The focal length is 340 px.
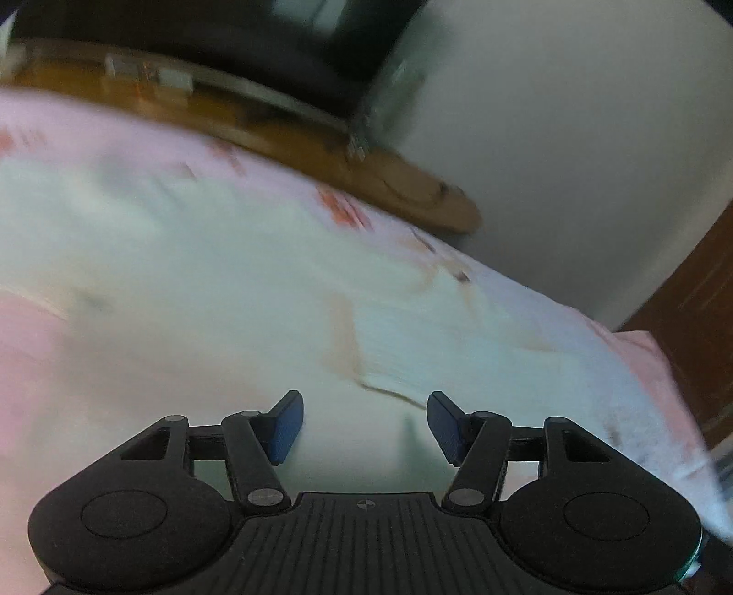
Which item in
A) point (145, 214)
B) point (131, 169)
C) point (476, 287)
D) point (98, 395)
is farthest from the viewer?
point (476, 287)

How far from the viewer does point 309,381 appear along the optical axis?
20.0cm

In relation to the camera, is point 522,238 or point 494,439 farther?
point 522,238

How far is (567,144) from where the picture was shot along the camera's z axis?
943mm

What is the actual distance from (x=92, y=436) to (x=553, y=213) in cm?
139.0

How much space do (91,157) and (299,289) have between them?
25.3cm

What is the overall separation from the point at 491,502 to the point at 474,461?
0.050 ft

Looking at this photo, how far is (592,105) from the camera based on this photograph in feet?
2.74

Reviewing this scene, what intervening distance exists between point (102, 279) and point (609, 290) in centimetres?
185.3

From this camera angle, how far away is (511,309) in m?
0.44

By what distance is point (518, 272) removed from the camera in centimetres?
130.1

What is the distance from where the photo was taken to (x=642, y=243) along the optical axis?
1.22 metres

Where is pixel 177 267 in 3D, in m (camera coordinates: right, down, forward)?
(-0.126, -0.032, 0.203)

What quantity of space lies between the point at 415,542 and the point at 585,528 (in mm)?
32

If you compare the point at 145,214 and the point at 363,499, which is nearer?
the point at 363,499

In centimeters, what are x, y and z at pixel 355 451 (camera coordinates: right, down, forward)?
(-0.6, 7.6, 18.3)

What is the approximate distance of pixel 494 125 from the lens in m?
0.92

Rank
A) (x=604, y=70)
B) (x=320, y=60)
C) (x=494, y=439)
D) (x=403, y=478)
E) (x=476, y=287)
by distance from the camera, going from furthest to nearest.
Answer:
(x=604, y=70)
(x=320, y=60)
(x=476, y=287)
(x=403, y=478)
(x=494, y=439)

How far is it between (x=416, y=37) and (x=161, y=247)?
949mm

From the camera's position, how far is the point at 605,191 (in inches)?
41.68

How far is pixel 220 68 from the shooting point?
566mm

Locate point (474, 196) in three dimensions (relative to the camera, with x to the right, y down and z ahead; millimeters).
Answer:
(368, -406, 1082)

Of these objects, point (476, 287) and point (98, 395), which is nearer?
point (98, 395)
